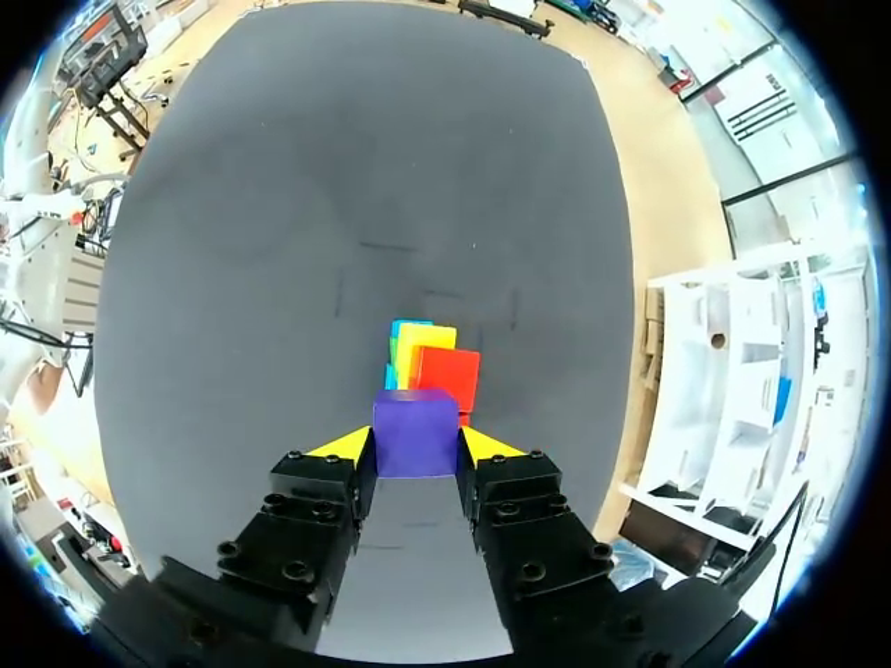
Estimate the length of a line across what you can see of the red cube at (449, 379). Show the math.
True size ≈ 3.2 cm
Edge pixels: (411, 374), (476, 383)
Size in the image = √((476 - 411)² + (383 - 374)²) = 66 px
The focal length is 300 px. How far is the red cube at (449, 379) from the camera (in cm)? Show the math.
Distance from the camera = focal length · true size / size in the image = 300 · 3.2 / 66 = 14.5 cm
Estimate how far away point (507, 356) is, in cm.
27.1
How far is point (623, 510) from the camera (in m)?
1.146
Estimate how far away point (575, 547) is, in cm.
4.8
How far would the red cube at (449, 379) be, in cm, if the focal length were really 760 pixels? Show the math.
Distance from the camera = focal length · true size / size in the image = 760 · 3.2 / 66 = 36.8 cm
